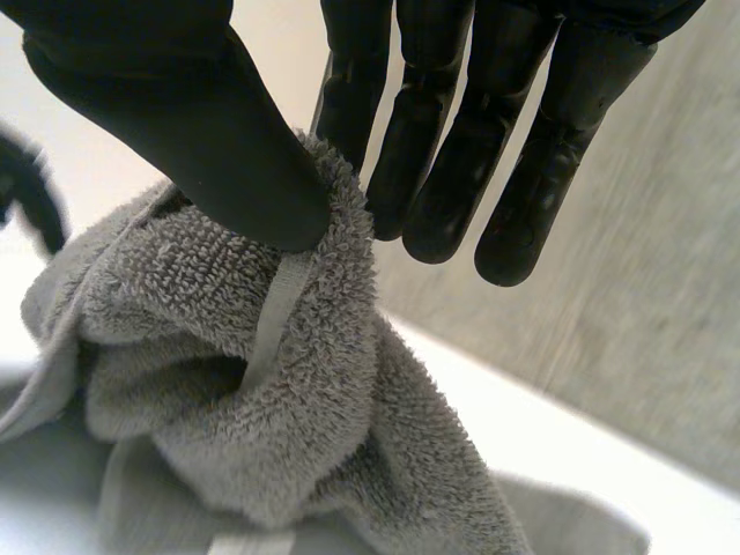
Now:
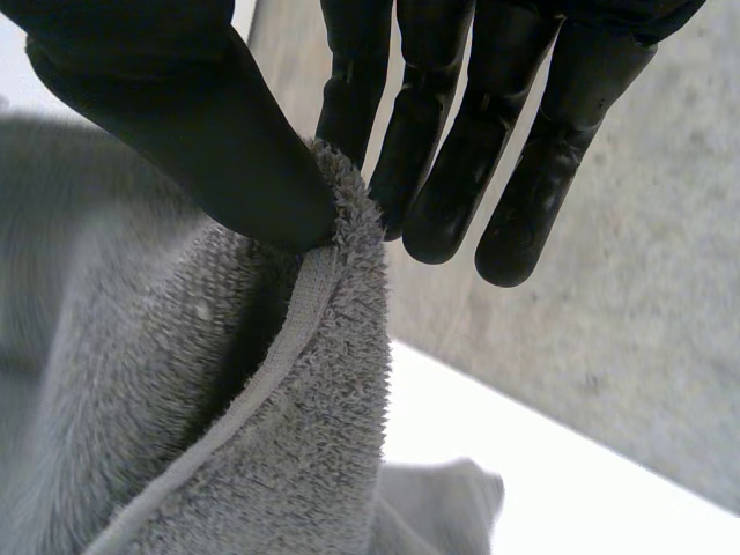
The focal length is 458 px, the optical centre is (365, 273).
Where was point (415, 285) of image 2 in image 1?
[513, 306]
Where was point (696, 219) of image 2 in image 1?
out of view
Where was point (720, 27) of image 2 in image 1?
out of view
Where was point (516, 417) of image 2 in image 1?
[645, 466]
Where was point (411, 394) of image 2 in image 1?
[519, 432]
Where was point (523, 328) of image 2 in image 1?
[647, 360]
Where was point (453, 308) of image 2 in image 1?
[559, 333]
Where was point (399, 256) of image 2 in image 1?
hidden
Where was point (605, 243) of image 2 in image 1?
out of view
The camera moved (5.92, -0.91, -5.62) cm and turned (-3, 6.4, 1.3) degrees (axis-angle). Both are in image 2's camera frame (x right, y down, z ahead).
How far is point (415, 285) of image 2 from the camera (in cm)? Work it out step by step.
Same point in image 1: (513, 306)
Lens distortion: small
Without the rotation = (513, 306) rotated by (3, -6.4, -1.3) degrees = (458, 279)
Disparity in x = 458 - 415 = 43 px
Pixels from centre = 458 - 365 = 93 px
Depth = (focal length · move right - pixels from centre · move ahead) / disparity = (458 · 5.92 - 93 · (-5.62)) / 43 = (2711.36 - (-522.66)) / 43 = 3234.02 / 43 = 75.2 cm
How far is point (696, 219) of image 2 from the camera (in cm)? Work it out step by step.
Same point in image 1: out of view, so can't triangulate
Depth ≈ 53.9 cm
